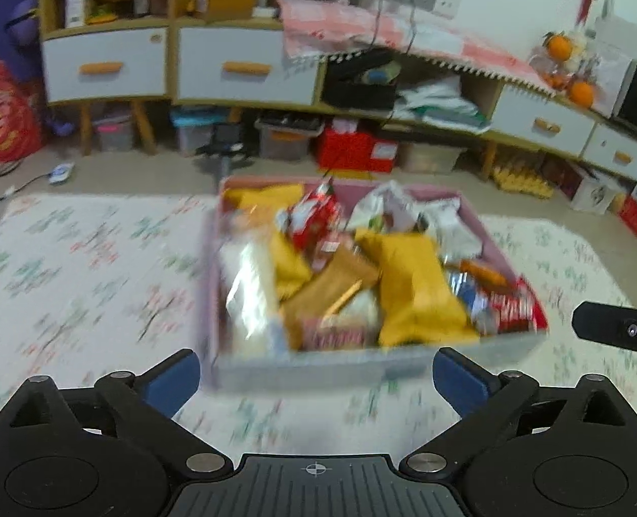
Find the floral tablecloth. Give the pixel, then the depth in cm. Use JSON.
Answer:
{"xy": [64, 277], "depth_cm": 27.9}

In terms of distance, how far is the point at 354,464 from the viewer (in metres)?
0.06

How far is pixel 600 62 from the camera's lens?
0.98 metres

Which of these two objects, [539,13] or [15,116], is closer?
[15,116]

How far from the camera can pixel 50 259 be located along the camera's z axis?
0.29 m

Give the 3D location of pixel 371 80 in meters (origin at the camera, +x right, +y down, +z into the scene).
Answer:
(0.138, -0.462, 0.898)

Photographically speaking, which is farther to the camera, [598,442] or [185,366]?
[185,366]

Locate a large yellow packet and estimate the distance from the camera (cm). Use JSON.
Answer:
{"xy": [413, 292], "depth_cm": 24.9}

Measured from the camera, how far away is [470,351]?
244 millimetres

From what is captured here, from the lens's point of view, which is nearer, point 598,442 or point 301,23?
point 598,442

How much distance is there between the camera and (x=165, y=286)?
0.964 ft

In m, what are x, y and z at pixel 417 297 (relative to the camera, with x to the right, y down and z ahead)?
(0.067, 0.026, 0.246)

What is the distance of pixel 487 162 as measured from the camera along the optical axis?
1.19 m

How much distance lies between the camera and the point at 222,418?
0.734ft

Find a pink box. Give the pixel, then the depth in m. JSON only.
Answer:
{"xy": [367, 363], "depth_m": 0.226}

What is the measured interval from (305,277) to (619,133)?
1.50 metres

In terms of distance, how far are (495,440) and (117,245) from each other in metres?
0.34

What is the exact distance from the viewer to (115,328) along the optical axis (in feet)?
0.84

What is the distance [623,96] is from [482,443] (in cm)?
148.8

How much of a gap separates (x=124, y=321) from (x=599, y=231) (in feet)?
5.24
